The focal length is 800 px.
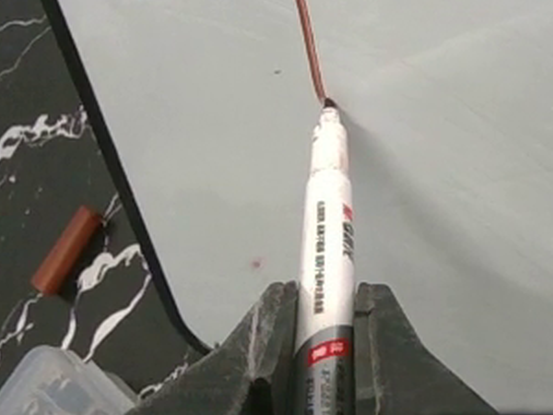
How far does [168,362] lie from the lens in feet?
1.08

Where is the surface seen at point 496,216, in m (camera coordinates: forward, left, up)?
(0.191, -0.054, -0.002)

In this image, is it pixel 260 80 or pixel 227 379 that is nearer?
pixel 227 379

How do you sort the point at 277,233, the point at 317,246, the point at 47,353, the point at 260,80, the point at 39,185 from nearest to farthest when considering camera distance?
the point at 317,246 → the point at 260,80 → the point at 277,233 → the point at 47,353 → the point at 39,185

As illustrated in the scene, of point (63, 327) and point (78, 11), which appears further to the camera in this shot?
point (63, 327)

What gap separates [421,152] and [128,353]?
19.4 centimetres

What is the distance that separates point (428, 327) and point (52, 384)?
146 millimetres

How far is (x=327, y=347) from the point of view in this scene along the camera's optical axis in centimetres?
12.3

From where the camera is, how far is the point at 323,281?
0.14 metres

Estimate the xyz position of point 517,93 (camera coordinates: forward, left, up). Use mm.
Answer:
(168, -52, 25)

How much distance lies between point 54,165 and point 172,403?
0.34 meters

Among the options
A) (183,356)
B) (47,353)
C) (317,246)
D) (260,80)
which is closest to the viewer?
(317,246)

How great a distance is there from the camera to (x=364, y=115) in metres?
0.19

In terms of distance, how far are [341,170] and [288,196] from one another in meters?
0.06

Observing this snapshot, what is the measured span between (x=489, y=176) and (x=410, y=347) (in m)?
0.09

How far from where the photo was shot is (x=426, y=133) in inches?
7.37

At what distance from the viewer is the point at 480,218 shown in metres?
0.19

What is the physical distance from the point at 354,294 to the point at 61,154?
0.989 feet

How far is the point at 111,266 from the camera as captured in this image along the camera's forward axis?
1.197ft

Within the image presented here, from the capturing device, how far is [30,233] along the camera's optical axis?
15.68 inches

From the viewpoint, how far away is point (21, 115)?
43.7cm

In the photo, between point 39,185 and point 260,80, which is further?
point 39,185

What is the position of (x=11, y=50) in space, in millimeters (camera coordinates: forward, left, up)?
(462, 145, 87)
